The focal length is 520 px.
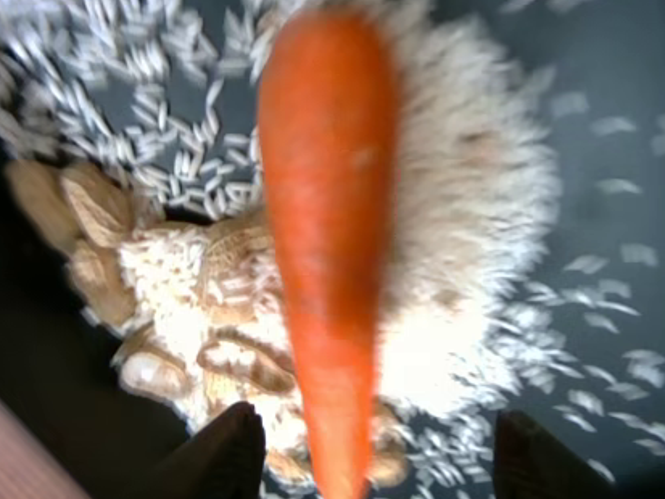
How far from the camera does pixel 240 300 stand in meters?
0.140

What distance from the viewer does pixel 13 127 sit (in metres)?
0.136

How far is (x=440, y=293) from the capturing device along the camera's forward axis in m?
0.147

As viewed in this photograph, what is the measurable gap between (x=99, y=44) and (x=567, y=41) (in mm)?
109

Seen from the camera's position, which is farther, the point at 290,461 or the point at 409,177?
the point at 290,461

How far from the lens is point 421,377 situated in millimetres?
161

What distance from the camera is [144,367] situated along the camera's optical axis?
0.155 meters

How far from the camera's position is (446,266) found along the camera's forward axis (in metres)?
0.143

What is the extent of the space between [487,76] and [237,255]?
2.98 inches

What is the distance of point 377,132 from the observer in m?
0.105

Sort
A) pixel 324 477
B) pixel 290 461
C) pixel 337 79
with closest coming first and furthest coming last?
pixel 337 79 < pixel 324 477 < pixel 290 461

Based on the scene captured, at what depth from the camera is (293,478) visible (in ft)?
0.601

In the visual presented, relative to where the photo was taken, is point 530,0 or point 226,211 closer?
point 530,0

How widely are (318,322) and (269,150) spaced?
0.041 meters

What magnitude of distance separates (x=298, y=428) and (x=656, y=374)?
11.4cm

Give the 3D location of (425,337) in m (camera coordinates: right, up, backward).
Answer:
(0.028, -0.026, -0.154)

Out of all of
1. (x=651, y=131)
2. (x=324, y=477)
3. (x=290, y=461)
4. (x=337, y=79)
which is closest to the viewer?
(x=337, y=79)

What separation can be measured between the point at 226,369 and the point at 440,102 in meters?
0.093

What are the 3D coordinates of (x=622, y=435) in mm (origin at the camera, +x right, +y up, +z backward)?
(97, -62, -166)

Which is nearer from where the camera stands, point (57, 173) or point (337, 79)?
point (337, 79)

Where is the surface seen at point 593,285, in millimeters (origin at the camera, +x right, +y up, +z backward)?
(74, -10, -143)

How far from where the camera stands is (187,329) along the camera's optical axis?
151mm

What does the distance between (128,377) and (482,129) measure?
120 millimetres
